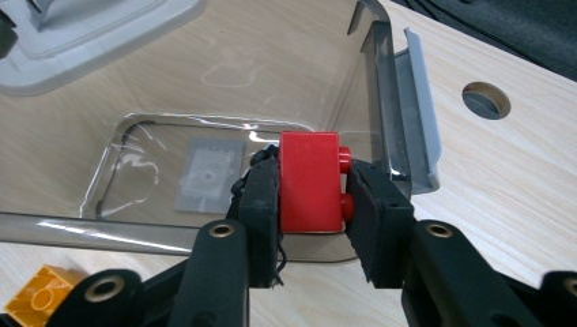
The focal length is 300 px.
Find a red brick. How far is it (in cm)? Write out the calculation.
Position in the image: (309, 181)
Edges: (314, 132), (314, 232)
Size in pixels = 232 - 132 = 100 px
Actual size ~ 3.5 cm
Distance = focal length * actual size / size in pixels = 300 * 3.5 / 100 = 10.5 cm
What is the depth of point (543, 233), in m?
0.244
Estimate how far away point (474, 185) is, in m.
0.262
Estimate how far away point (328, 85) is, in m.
0.310
